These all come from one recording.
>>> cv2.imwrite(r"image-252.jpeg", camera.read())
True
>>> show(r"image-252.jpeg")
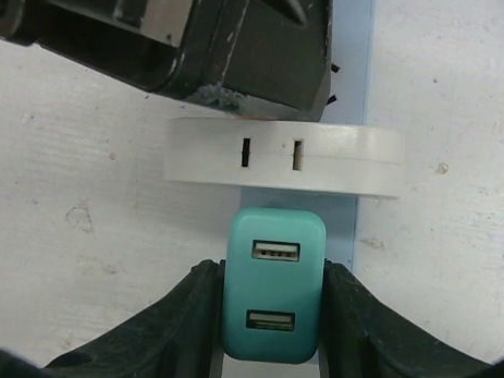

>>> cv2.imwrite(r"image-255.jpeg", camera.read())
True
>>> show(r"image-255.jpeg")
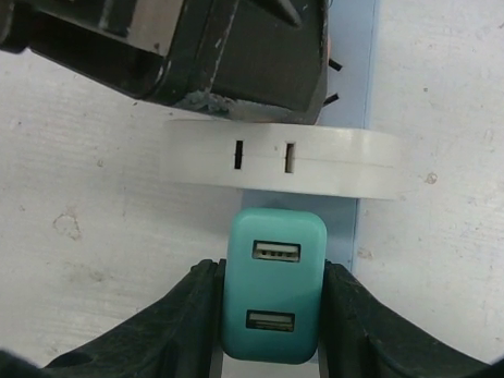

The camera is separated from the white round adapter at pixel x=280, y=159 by thirteen centimetres.
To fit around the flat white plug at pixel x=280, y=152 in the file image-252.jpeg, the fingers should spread two centimetres.
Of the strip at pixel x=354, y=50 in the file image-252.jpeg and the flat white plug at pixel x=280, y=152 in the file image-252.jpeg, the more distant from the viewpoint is the strip.
